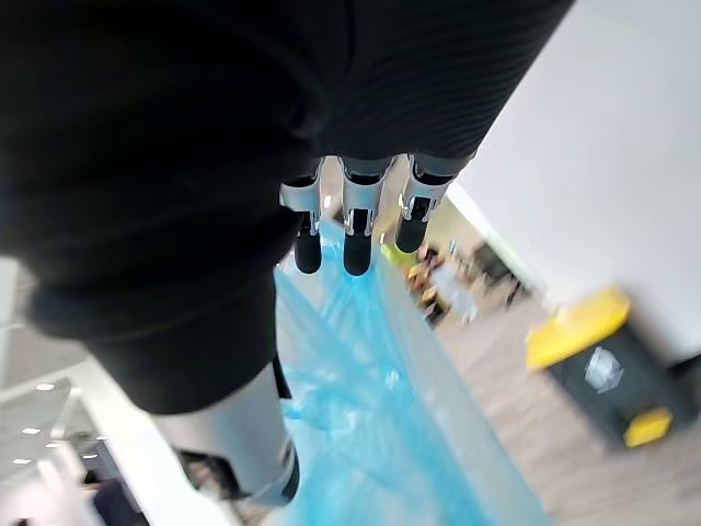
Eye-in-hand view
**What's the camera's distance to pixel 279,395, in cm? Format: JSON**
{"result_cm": 8}

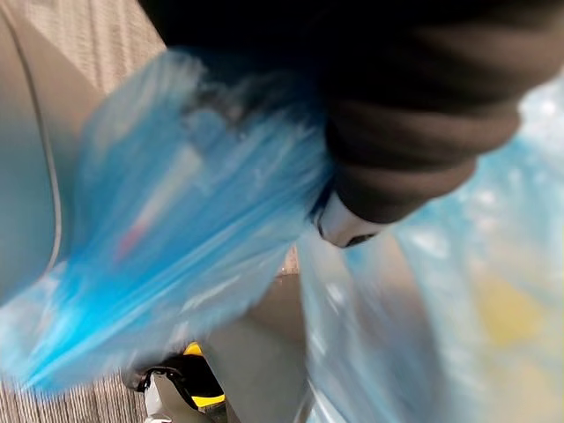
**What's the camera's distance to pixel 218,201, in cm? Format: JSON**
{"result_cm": 9}

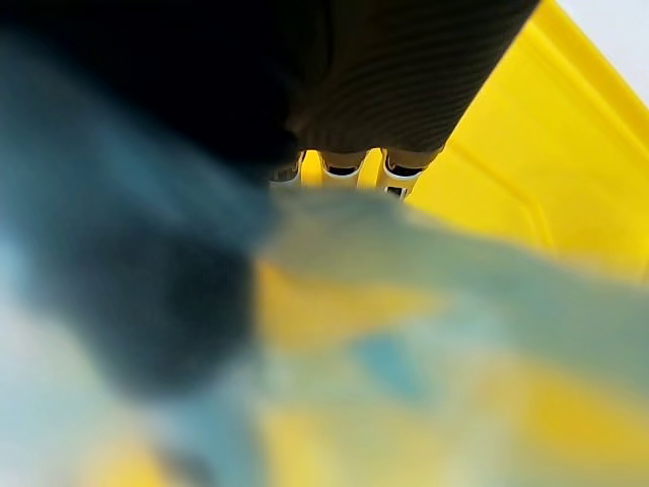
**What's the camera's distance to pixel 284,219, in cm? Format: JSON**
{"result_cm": 14}

